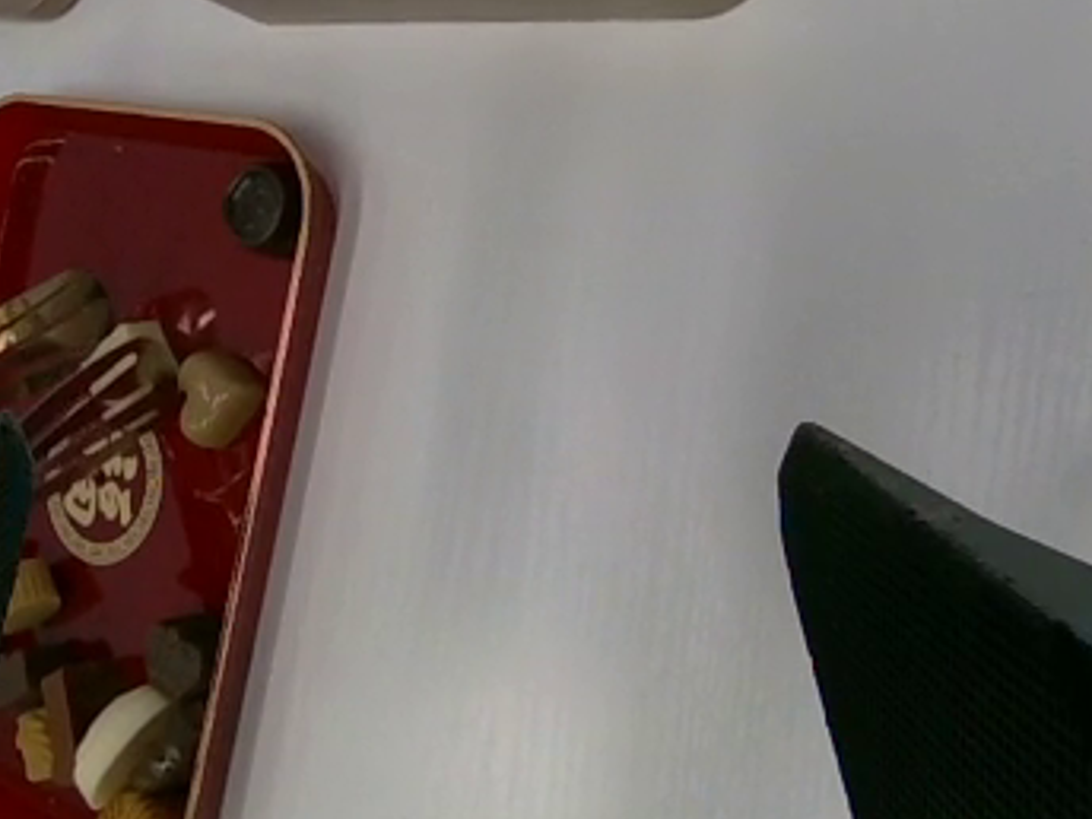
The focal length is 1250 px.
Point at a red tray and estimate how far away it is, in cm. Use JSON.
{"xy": [71, 185], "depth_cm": 43.0}
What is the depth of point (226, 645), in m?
0.35
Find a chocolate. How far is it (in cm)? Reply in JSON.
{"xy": [182, 645], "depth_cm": 35.6}
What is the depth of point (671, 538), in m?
0.29
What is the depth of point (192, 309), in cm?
38.9
